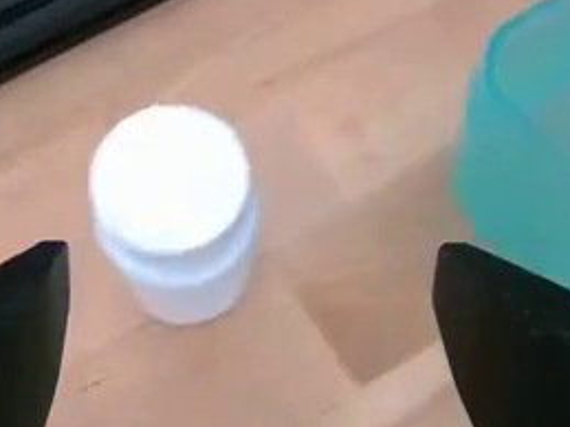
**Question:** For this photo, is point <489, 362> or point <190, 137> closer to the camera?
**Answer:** Point <489, 362>.

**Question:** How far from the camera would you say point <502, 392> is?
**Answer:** 9.3 cm.

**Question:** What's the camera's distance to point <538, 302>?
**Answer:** 8.8 cm.

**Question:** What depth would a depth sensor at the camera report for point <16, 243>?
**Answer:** 21.9 cm.

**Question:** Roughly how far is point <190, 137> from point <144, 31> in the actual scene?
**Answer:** 10.0 cm.

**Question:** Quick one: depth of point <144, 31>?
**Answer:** 25.0 cm.

